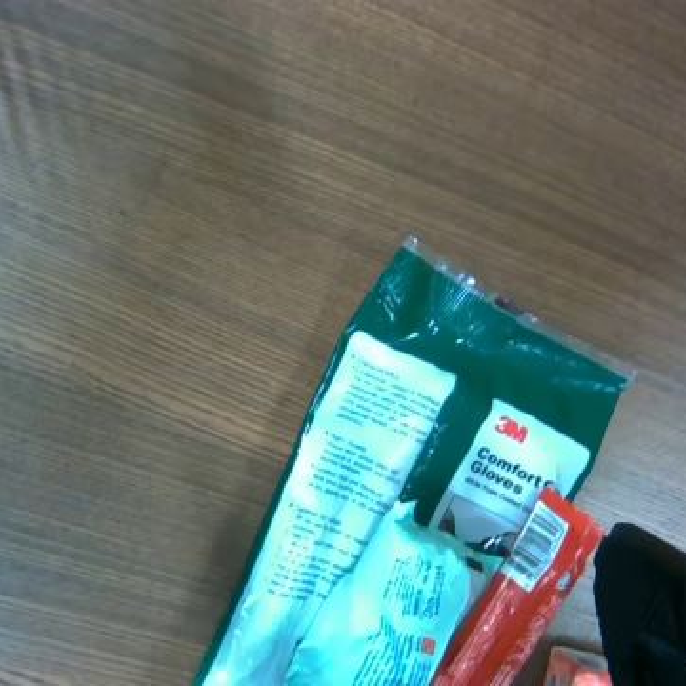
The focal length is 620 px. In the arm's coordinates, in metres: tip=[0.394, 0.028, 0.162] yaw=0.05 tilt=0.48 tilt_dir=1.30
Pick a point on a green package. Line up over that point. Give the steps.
Green package: pixel (465, 401)
Where the gripper would land: (205, 421)
Error right in the picture ≈ 0.113 m
Error up in the picture ≈ 0.009 m
Picture right, in the arm's axes = (cos(yaw), sin(yaw)) = (cos(0.05), sin(0.05)) = (0.999, 0.050)
Picture up, in the arm's axes = (-sin(yaw), cos(yaw)) = (-0.050, 0.999)
Move = error right × picture right + error up × picture up = 0.113 × (0.999, 0.050) + 0.009 × (-0.050, 0.999) = (0.112, 0.015) m
Target = tip + move = (0.394, 0.028) + (0.112, 0.015) = (0.506, 0.043) m
Distance to move = √(0.112² + 0.015²) = 0.113 m
Lined up to begin with (within 0.02 m)? 0.113 ≥ 0.02, so no
